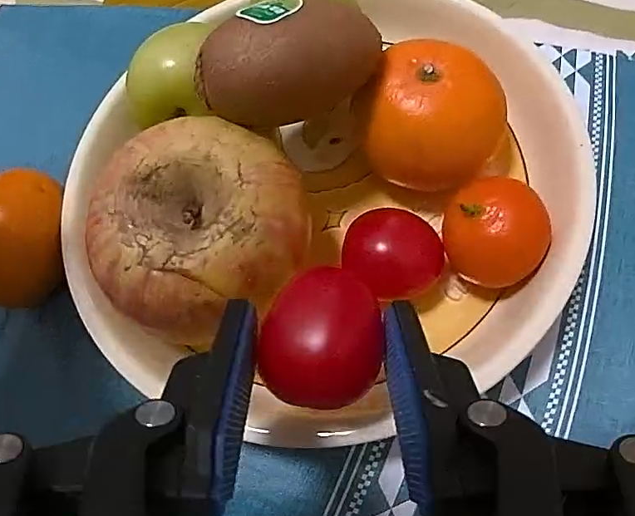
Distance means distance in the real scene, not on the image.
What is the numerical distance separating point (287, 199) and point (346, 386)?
5.9 cm

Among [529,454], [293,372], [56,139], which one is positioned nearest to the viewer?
[529,454]

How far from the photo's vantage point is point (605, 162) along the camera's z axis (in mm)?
185

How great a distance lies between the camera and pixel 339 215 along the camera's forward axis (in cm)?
19.6

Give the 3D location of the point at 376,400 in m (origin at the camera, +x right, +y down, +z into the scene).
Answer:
(0.018, 0.044, 0.151)

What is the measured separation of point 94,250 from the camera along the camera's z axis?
13.8cm

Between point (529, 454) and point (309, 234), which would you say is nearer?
point (529, 454)

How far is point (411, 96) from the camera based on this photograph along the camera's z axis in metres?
0.16

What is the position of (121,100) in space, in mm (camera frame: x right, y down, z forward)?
(-87, -68, 205)

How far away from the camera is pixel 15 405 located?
19.0 centimetres

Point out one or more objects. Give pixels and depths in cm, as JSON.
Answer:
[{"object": "bowl", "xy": [565, 154], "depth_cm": 16.3}]

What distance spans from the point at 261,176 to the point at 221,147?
0.049ft

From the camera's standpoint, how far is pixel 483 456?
0.07m

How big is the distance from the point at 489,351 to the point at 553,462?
0.259ft

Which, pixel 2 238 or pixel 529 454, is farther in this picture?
pixel 2 238

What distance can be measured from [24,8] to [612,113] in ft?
1.38

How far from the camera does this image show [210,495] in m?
0.07

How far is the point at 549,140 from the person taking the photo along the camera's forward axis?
17.2 cm
